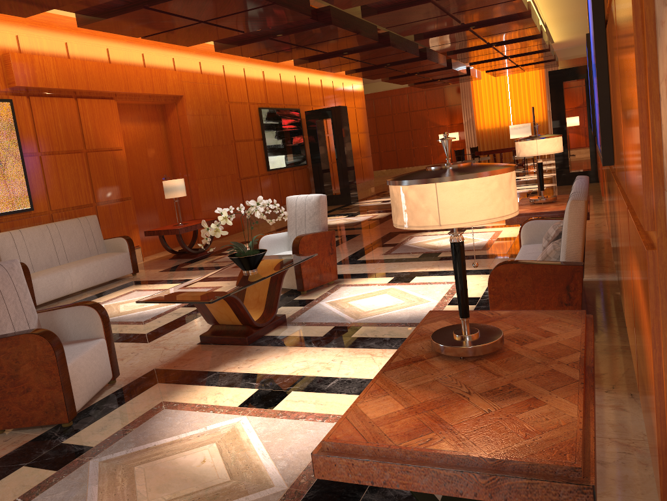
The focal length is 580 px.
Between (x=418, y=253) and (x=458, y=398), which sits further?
(x=418, y=253)

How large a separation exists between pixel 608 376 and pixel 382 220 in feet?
25.6

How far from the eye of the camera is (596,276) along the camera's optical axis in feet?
16.8

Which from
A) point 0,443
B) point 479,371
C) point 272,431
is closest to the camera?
point 479,371

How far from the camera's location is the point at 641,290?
178 centimetres

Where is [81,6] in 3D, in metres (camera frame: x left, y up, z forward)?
(2.86, 2.51, 6.55)

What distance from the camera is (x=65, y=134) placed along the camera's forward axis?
27.0 ft

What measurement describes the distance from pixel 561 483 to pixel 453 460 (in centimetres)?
26

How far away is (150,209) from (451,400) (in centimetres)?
928

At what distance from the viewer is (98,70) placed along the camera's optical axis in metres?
8.67

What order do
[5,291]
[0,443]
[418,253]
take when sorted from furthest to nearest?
[418,253] > [5,291] > [0,443]

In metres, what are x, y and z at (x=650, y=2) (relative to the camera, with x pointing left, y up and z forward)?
(-0.76, 0.54, 1.38)

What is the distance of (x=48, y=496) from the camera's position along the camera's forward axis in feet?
8.75

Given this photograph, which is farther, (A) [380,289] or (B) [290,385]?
(A) [380,289]

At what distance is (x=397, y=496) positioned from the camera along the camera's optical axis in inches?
91.3

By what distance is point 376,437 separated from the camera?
1597 mm

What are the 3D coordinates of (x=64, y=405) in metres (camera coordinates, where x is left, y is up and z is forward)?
(1.55, -1.03, 3.33)

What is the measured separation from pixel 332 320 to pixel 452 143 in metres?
21.3

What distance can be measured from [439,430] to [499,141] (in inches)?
941

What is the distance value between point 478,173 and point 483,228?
6820 millimetres

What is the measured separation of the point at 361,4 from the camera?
25.4 ft

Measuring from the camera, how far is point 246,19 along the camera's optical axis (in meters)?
7.74

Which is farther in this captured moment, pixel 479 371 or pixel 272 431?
pixel 272 431
